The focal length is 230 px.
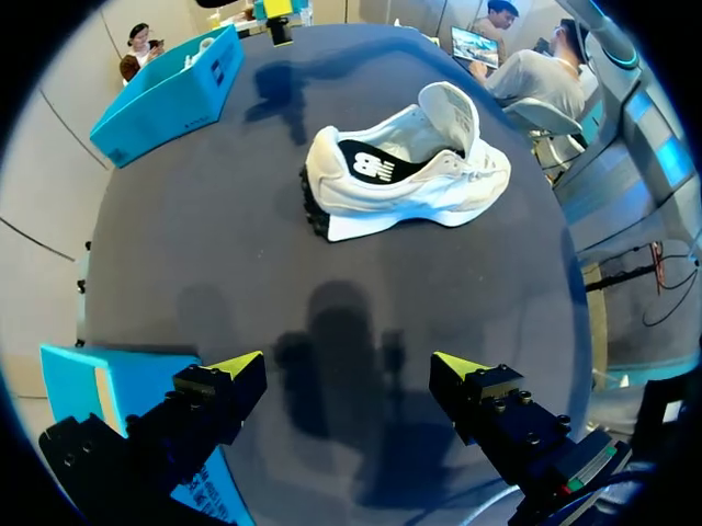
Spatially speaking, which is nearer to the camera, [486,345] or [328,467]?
[328,467]

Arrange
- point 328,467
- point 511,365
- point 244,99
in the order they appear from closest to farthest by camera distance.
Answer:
point 328,467
point 511,365
point 244,99

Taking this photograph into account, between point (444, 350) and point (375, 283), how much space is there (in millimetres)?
113

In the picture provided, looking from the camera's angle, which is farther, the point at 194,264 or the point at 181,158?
the point at 181,158

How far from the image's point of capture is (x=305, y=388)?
22.3cm

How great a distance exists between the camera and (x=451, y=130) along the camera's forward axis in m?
0.197

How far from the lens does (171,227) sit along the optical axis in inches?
10.47

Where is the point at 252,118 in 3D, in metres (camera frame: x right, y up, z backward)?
(-0.171, 0.266, -0.325)

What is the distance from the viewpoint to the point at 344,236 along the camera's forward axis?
257 mm

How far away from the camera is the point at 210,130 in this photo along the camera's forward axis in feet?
1.045

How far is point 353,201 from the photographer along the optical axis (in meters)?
0.204

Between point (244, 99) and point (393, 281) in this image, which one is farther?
point (244, 99)

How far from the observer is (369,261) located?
0.263 meters

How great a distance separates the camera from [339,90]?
1.154 ft

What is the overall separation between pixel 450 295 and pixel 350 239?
0.136 metres

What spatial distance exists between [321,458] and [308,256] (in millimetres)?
241

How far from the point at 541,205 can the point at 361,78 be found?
439mm

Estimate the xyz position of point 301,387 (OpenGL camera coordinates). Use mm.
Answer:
(-52, -128, -224)

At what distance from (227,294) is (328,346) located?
0.132 meters

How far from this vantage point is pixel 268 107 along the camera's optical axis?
0.334m

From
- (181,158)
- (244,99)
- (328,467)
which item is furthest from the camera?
(244,99)

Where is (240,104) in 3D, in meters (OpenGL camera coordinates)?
(-0.215, 0.325, -0.339)

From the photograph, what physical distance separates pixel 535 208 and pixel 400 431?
40.7cm
